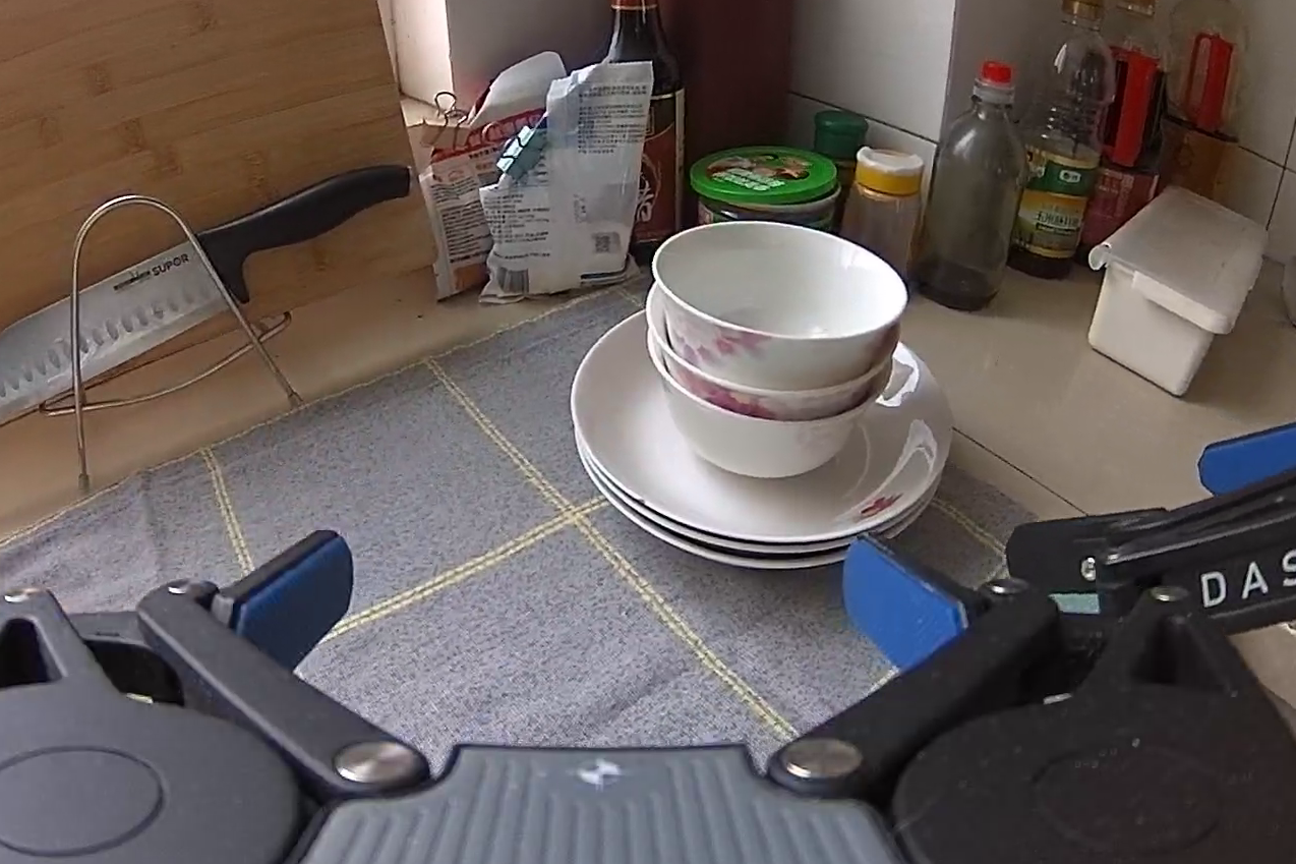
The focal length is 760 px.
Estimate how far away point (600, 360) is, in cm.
38.0
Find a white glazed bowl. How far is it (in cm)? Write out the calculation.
Location: (768, 449)
Opposite edges: (663, 391), (838, 451)
Size in pixels = sqrt((838 - 663)**2 + (451 - 391)**2) = 185 px
Physical size ~ 8.1 cm
Distance from the camera = focal length * physical size / size in pixels = 760 * 8.1 / 185 = 33.3 cm
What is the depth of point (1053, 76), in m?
0.469
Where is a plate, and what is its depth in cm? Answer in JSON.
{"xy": [892, 458], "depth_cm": 33.6}
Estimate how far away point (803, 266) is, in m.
0.345
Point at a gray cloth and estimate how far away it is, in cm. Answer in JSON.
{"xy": [514, 615], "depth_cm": 30.5}
